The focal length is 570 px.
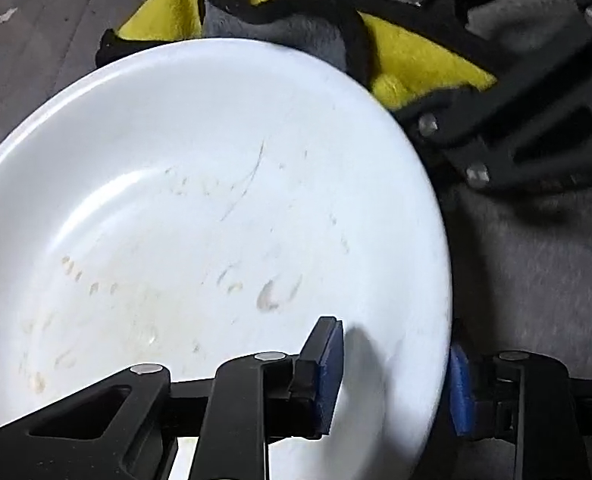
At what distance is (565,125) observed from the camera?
0.422 ft

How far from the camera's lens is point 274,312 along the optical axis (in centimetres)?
17.3

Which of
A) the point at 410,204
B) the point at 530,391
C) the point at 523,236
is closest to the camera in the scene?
the point at 530,391

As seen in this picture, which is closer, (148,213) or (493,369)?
(493,369)

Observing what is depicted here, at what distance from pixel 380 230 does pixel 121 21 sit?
0.815 ft

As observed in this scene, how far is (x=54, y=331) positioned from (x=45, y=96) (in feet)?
0.559

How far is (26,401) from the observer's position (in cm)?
18.7

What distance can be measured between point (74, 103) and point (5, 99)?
0.157 metres

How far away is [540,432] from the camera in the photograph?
0.238ft

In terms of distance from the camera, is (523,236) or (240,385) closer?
(240,385)

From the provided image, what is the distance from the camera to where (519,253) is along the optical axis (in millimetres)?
172

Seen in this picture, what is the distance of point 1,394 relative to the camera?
0.188 meters

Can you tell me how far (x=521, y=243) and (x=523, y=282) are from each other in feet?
0.045

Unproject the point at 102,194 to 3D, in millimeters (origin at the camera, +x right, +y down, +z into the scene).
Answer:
(-78, -17, 217)

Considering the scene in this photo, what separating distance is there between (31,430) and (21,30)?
1.244ft

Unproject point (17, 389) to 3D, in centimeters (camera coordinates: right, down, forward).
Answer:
(-10.6, 5.7, 19.0)

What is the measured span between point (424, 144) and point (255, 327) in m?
0.075

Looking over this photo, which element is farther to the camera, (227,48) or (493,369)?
(227,48)

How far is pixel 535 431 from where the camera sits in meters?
0.072

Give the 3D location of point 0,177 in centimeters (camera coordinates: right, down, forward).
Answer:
(-12.1, -2.3, 20.7)

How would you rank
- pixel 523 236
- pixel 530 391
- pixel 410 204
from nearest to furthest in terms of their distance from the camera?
pixel 530 391, pixel 410 204, pixel 523 236

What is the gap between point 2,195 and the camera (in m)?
0.208

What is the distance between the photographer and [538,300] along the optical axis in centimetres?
16.3
